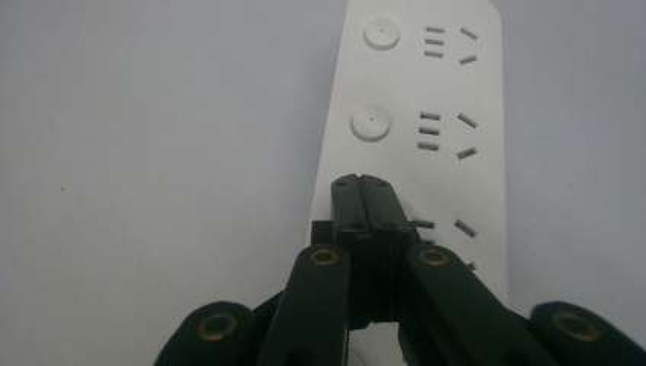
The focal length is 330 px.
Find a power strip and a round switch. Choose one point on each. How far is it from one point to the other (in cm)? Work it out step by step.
Power strip: pixel (416, 125), depth ~ 12.2 cm
Round switch: pixel (370, 119), depth ~ 12.2 cm
Offset across the image ~ 1.7 cm
Depth offset = 12.2 - 12.2 = 0.0 cm
Total distance = sqrt(offset across the image**2 + depth offset**2) = sqrt(1.7**2 + 0.0**2) = 1.7 cm
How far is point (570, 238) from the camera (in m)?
0.142
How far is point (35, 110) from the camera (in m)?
0.160
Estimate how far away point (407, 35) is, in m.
0.136
